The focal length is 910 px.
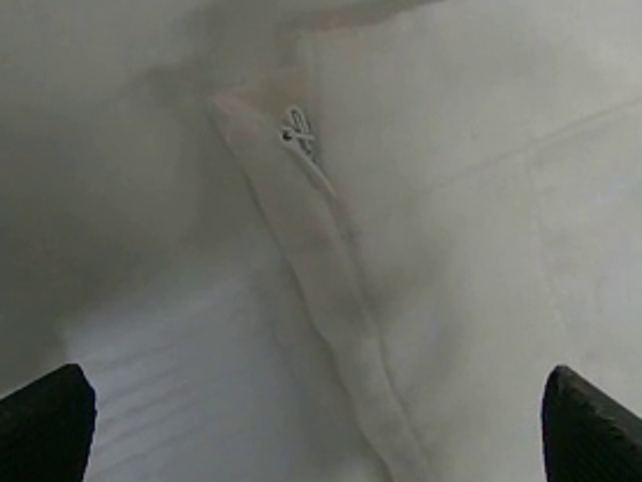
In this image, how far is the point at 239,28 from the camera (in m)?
0.160

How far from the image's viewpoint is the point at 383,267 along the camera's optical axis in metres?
0.187

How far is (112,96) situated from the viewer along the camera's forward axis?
152 millimetres

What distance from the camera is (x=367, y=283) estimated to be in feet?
0.610

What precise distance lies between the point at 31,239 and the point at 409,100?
0.075 m

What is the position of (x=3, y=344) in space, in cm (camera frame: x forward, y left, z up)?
(15.5, 5.4, -1.8)

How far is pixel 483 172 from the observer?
192 millimetres

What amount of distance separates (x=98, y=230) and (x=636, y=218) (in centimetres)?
12.8

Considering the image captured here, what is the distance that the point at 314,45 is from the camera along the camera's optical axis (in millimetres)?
167

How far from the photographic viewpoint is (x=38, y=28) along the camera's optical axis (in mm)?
144

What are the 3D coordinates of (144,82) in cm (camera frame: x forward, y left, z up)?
(15.4, 2.9, 2.6)

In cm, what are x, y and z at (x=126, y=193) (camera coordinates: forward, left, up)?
(15.8, 3.3, 0.8)

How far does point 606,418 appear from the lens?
115mm

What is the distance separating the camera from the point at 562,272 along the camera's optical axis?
0.210m

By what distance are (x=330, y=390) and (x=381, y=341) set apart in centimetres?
1.5

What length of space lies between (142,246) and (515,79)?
0.276 ft

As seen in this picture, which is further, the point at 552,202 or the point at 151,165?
the point at 552,202

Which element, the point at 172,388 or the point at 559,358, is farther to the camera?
the point at 559,358

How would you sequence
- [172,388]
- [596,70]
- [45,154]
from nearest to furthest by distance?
[45,154]
[172,388]
[596,70]

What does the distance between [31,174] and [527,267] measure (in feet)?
0.360

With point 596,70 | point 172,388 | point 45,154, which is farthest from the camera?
point 596,70

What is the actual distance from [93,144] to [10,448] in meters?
0.058

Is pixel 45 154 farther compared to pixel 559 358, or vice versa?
pixel 559 358
